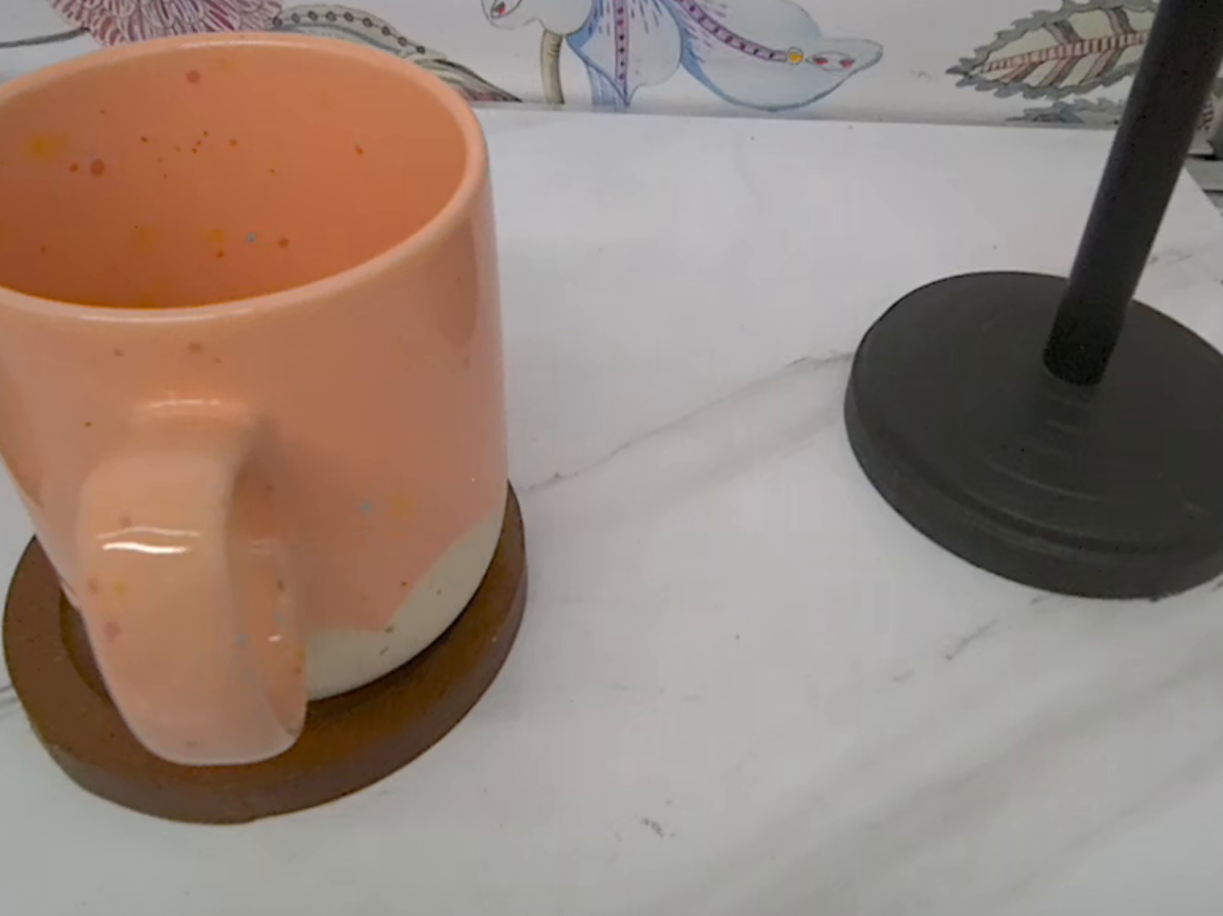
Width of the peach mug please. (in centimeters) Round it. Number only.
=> 8
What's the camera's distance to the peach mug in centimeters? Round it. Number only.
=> 22
